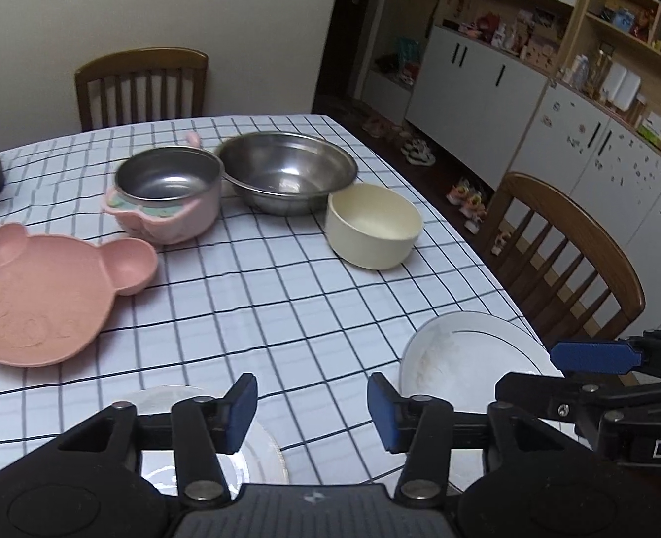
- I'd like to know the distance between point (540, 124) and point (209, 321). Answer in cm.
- 204.8 centimeters
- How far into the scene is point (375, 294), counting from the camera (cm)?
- 40.3 centimeters
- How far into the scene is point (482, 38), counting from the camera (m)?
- 2.081 meters
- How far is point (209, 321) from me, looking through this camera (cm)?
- 32.9 centimeters
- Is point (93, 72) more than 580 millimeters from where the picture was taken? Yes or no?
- yes
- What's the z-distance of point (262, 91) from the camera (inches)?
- 50.7 inches
